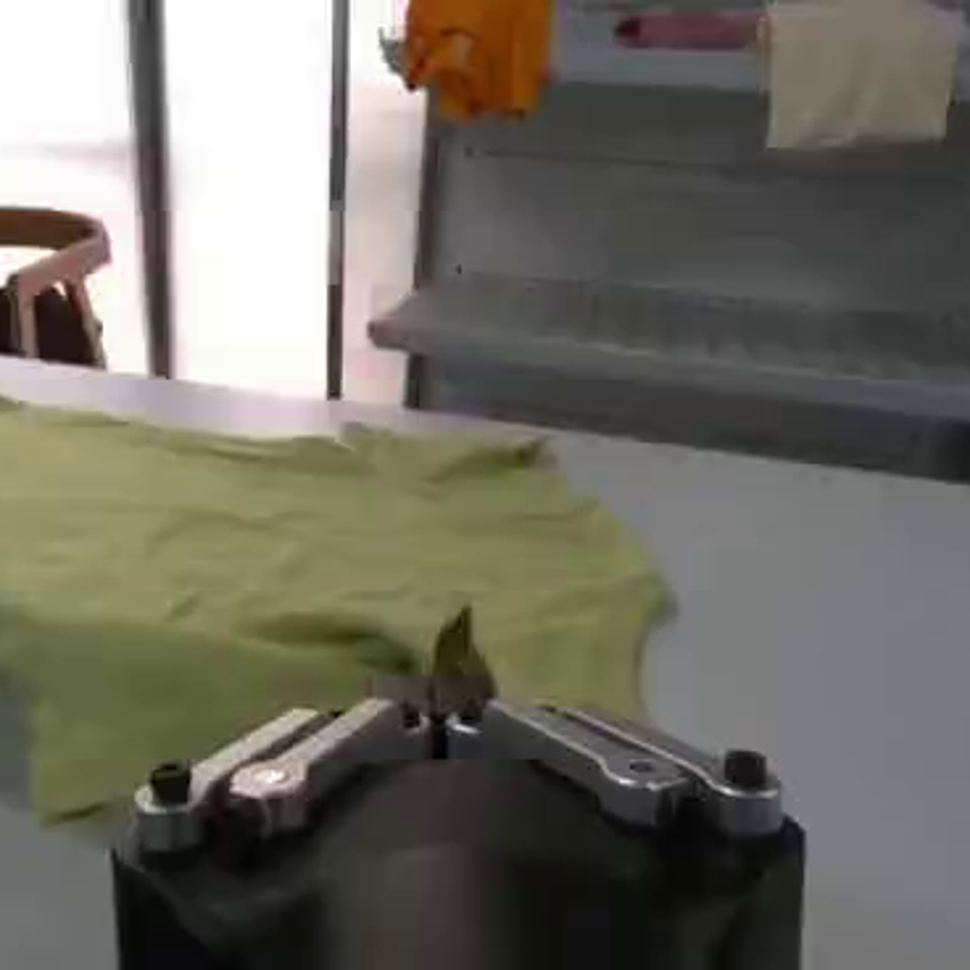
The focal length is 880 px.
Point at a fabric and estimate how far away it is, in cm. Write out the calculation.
Position in the image: (863, 51)
Edge pixels: (770, 75), (952, 75)
Size in pixels = 952 - 770 = 182 px
Real size ≈ 19.2 cm
Distance = focal length * real size / size in pixels = 880 * 19.2 / 182 = 92.8 cm
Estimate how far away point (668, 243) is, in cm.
144.9
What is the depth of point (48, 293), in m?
1.700
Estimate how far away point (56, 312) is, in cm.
171.9
